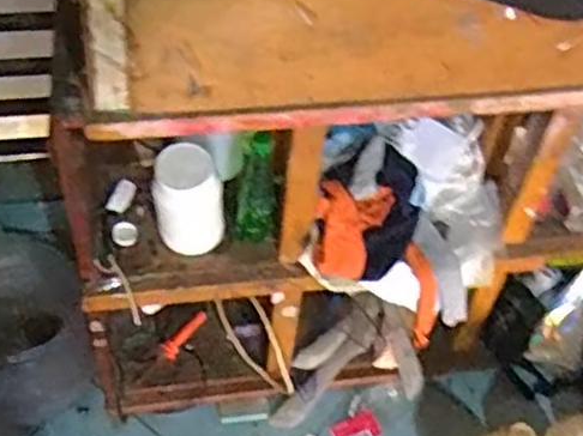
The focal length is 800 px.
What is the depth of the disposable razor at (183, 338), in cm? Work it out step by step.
Edge pixels: (163, 357), (206, 313)
Actual size parallel to the image plane ≈ 11.7 cm
Size in the image = √((206 - 163)² + (357 - 313)²) = 62 px
Distance = focal length × actual size / size in the image = 800 × 11.7 / 62 = 151.0 cm
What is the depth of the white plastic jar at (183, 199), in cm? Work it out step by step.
Edge pixels: (184, 142), (190, 256)
Actual size parallel to the image plane ≈ 17.1 cm
Size in the image = √((190 - 184)² + (256 - 142)²) = 114 px
Distance = focal length × actual size / size in the image = 800 × 17.1 / 114 = 120.0 cm
